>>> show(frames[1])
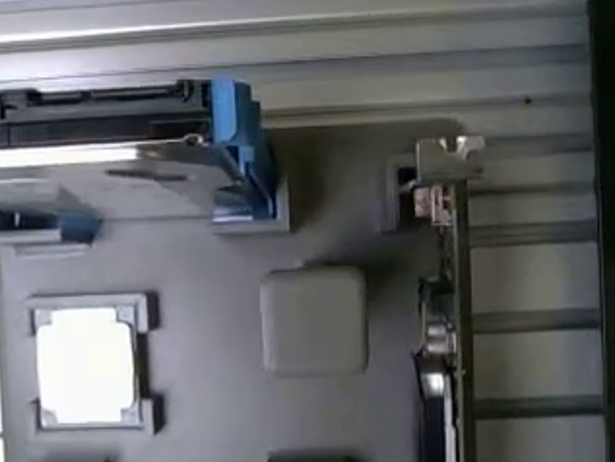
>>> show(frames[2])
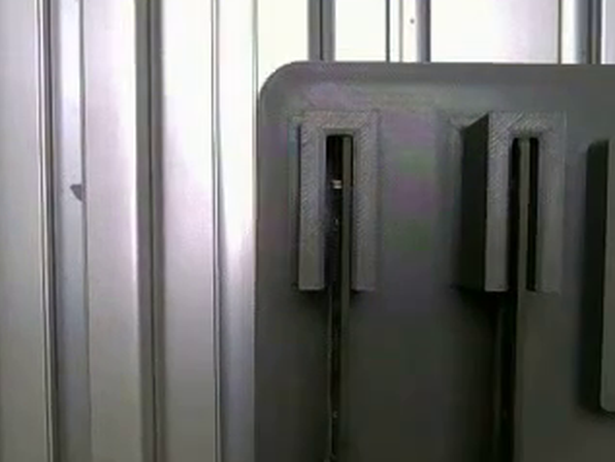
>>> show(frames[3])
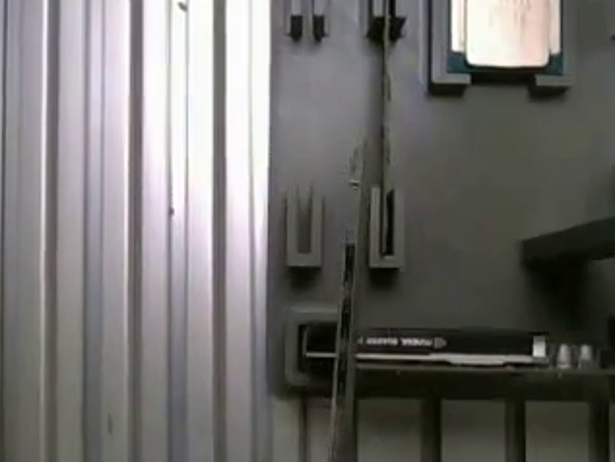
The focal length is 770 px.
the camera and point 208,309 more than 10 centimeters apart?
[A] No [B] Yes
[B] Yes
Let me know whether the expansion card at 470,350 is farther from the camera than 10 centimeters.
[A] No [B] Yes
[B] Yes
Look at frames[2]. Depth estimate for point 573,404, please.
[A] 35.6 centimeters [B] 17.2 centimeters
[B] 17.2 centimeters
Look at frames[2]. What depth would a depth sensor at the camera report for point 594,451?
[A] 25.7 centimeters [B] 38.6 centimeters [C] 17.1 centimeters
[C] 17.1 centimeters
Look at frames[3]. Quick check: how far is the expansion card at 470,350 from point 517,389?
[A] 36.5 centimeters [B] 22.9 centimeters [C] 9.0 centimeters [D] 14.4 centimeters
[C] 9.0 centimeters
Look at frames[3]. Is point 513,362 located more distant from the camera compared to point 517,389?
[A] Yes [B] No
[B] No
